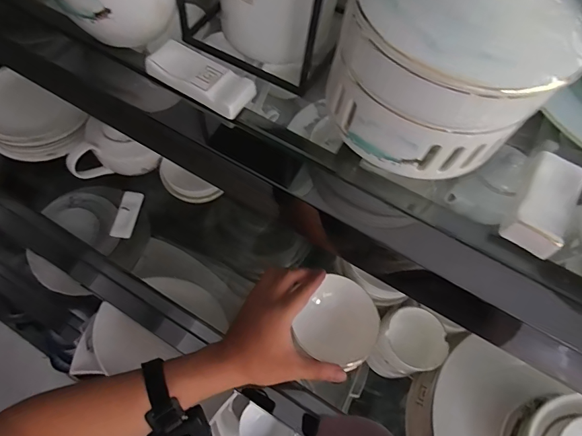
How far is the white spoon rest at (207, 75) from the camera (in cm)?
30.7
